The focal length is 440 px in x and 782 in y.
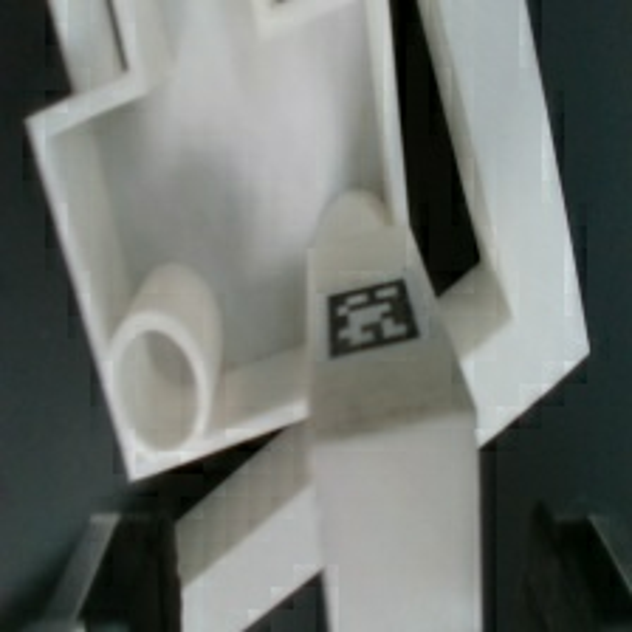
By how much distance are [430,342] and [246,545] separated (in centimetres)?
9.8

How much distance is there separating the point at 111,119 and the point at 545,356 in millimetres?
153

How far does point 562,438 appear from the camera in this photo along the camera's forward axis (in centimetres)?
18.9

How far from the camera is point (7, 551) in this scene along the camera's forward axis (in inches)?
7.71

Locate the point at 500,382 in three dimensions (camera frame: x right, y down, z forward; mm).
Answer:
(61, 14, 151)

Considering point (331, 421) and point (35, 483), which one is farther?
point (35, 483)

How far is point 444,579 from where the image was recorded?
88mm

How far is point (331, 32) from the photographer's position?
14.8cm

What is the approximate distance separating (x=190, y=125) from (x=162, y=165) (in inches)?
0.52

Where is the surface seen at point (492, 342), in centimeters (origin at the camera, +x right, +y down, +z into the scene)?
(5.7, 0.6, 14.7)

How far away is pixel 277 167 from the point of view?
0.158 metres

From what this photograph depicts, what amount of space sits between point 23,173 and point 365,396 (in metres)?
0.139

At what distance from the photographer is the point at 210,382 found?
0.491 ft

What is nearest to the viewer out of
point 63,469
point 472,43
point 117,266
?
point 472,43

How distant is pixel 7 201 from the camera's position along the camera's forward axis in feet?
0.526

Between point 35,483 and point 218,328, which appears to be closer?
point 218,328

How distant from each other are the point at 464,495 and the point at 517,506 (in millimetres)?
130

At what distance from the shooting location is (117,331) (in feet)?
0.468

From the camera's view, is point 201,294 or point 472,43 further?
point 201,294

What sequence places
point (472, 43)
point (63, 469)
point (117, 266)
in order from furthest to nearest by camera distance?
point (63, 469)
point (117, 266)
point (472, 43)

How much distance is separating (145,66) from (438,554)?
4.08 inches

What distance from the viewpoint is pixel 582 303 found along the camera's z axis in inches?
6.90

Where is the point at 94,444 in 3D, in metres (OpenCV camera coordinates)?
(-0.093, 0.031, 0.184)
